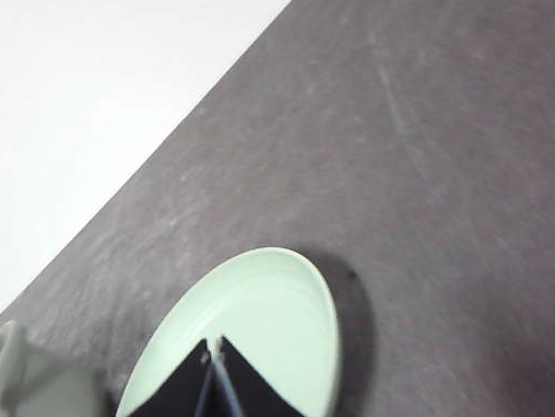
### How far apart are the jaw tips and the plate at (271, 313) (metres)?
0.200 metres

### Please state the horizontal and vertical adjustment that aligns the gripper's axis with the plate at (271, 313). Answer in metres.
right by 0.039 metres and down by 0.083 metres

